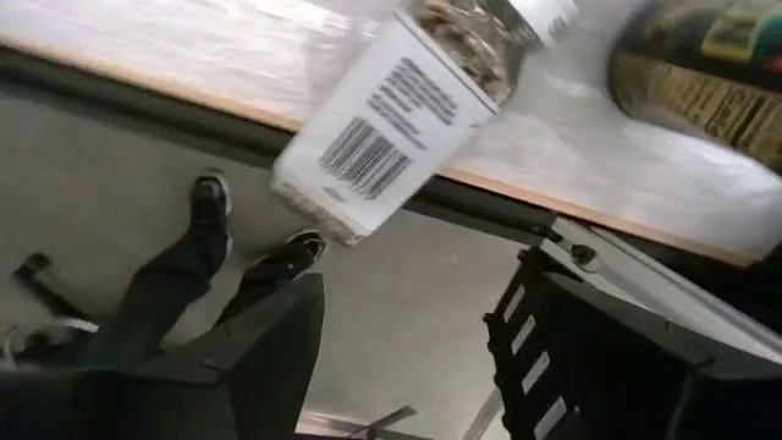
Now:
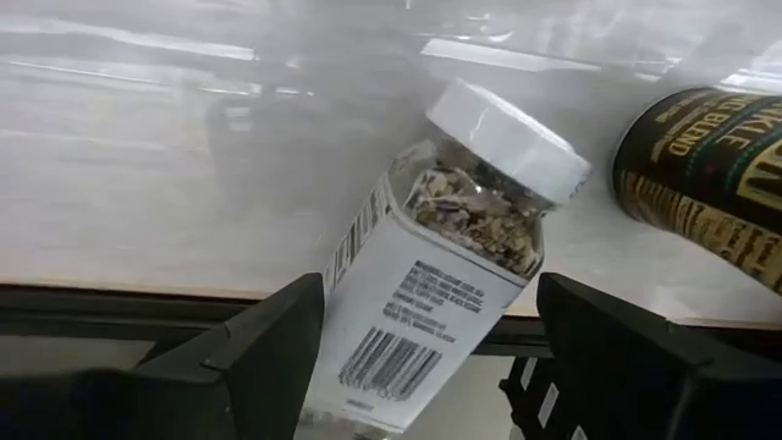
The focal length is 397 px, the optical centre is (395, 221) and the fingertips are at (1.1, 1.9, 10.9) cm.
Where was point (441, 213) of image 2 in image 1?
[437, 24]
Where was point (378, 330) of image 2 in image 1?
[359, 120]
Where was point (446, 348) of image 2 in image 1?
[416, 155]
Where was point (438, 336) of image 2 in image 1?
[410, 141]
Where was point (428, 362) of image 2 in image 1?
[397, 165]
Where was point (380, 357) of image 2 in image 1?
[357, 149]
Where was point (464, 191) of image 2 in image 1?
[462, 6]
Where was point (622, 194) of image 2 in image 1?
[615, 83]
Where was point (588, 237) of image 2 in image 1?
[577, 124]
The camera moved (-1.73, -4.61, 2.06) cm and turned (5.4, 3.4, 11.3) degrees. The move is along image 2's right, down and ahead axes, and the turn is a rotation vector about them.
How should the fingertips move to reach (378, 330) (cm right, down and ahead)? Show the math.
Same point in image 1: (359, 120)
Lens distortion: small
Corrected for the turn = (359, 120) rotated by (-5.4, -3.4, -11.3) degrees = (321, 169)
Shift in y = 169 - 330 = -161 px
Pixels from centre = 169 - 221 = -52 px
Depth = (focal length × move down - pixels from centre × move ahead) / shift = (397 × (-4.61) - (-52) × 2.06) / (-161) = (-1830.17 - (-107.12)) / (-161) = -1723.05 / (-161) = 10.7 cm
Right of the camera = (x - centre x) × depth / focal length = (378 - 395) × 10.7 / 397 = -0.5 cm
Down from the camera = (y - centre y) × depth / focal length = (330 - 221) × 10.7 / 397 = 2.9 cm
From the fingertips = (right, down, depth) - fingertips = (-0.5, 2.9, 10.7) - (1.1, 1.9, 10.9) = (-1.6, 1.0, -0.2) cm
Between the fingers? yes
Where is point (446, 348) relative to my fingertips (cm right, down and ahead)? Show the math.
Same point in image 1: (416, 155)
Lens distortion: small
Corrected for the turn = (416, 155) rotated by (-5.4, -3.4, -11.3) degrees = (383, 192)
Shift in y = 192 - 348 = -156 px
Pixels from centre = 192 - 221 = -29 px
Depth = (focal length × move down - pixels from centre × move ahead) / shift = (397 × (-4.61) - (-29) × 2.06) / (-156) = (-1830.17 - (-59.74)) / (-156) = -1770.43 / (-156) = 11.3 cm
Right of the camera = (x - centre x) × depth / focal length = (446 - 395) × 11.3 / 397 = 1.5 cm
Down from the camera = (y - centre y) × depth / focal length = (348 - 221) × 11.3 / 397 = 3.6 cm
From the fingertips = (right, down, depth) - fingertips = (1.5, 3.6, 11.3) - (1.1, 1.9, 10.9) = (0.4, 1.7, 0.4) cm
Between the fingers? no
